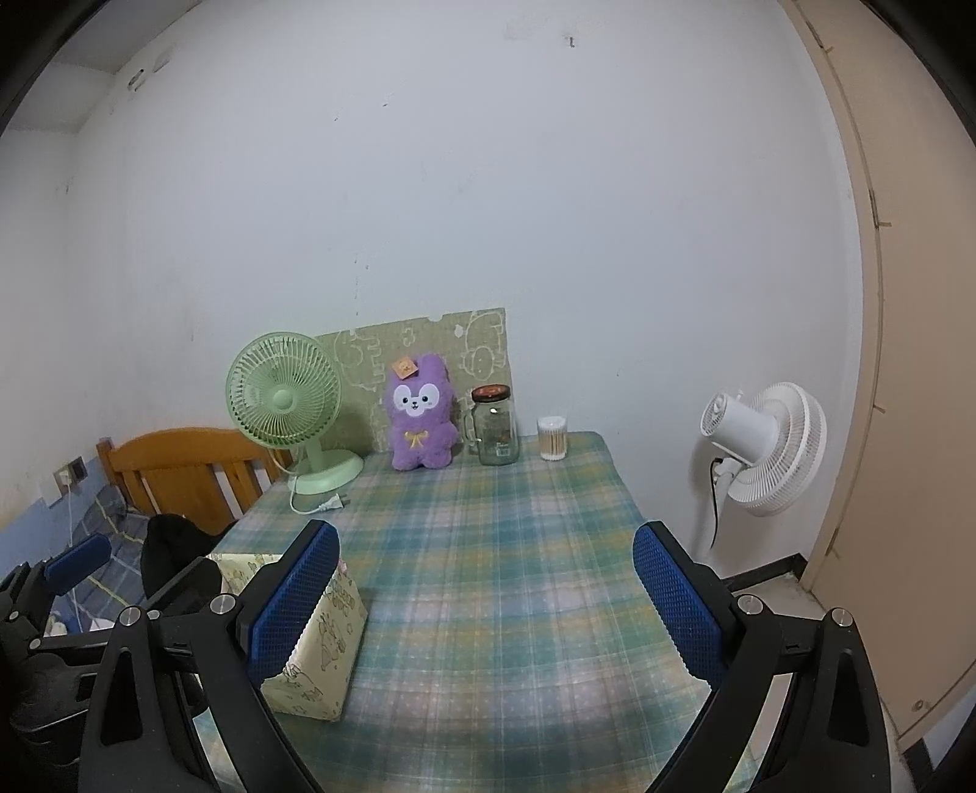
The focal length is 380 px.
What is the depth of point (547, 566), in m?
0.439
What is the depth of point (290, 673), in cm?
21.2
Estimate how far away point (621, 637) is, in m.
0.318
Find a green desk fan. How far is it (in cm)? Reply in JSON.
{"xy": [282, 381], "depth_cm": 57.2}
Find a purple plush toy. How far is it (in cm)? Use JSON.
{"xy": [418, 403], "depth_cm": 70.9}
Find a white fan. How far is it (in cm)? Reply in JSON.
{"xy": [774, 438], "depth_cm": 58.1}
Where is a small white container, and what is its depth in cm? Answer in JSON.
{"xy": [550, 425], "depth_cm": 68.3}
